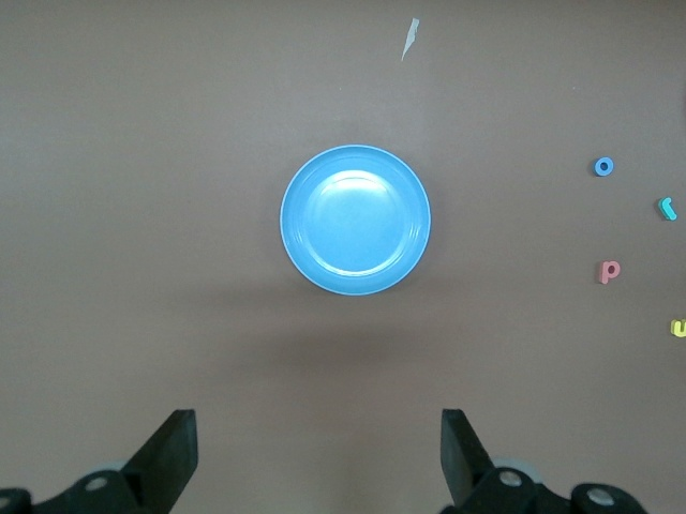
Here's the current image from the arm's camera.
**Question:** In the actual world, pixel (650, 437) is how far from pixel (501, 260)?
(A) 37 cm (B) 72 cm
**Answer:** A

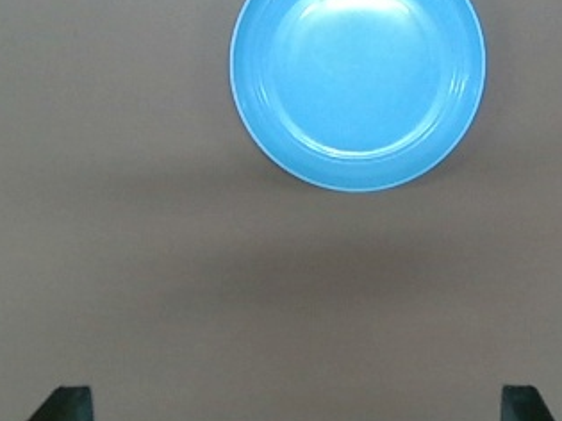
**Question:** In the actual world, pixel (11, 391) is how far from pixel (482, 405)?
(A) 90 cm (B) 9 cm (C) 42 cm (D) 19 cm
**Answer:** C

